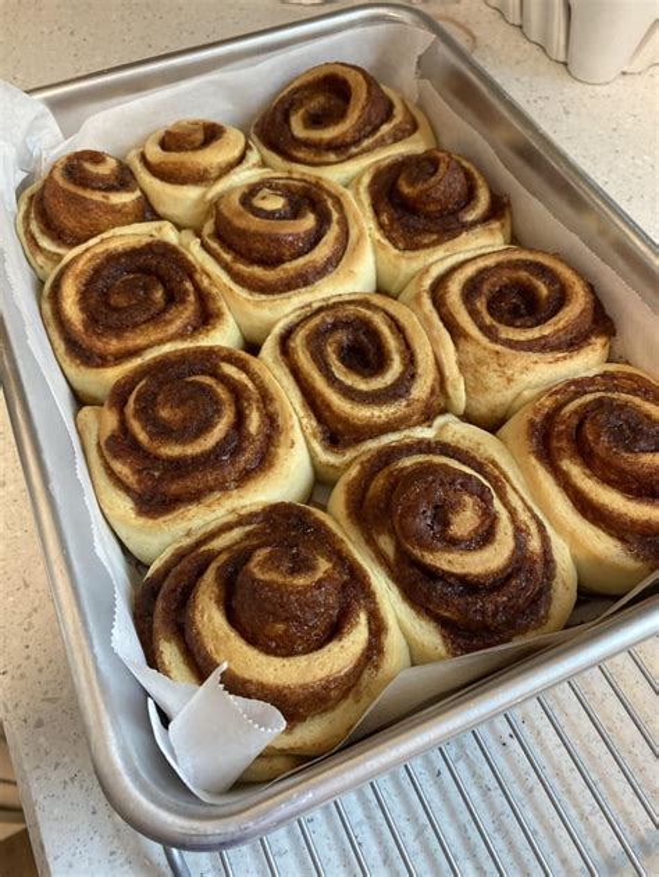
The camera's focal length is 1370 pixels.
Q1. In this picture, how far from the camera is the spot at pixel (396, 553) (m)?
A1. 0.441 metres

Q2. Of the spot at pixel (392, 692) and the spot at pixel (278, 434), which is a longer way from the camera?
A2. the spot at pixel (278, 434)

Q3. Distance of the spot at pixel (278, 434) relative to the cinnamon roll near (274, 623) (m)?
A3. 0.085 metres

